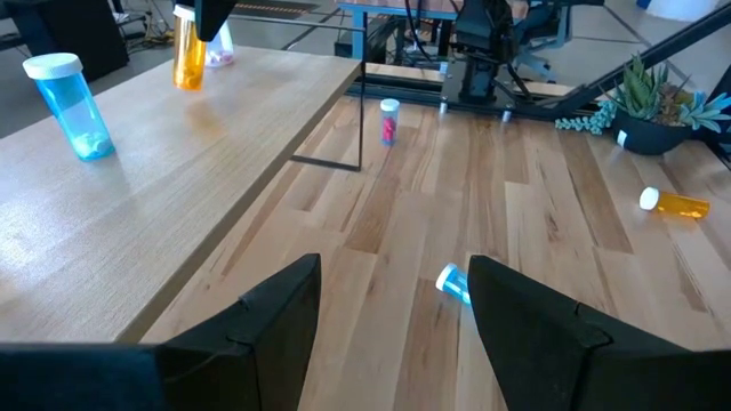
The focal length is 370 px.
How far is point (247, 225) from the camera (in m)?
0.414
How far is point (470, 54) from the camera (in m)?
0.600
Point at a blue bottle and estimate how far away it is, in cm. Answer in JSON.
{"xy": [70, 105], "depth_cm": 22.2}
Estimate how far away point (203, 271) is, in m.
0.360
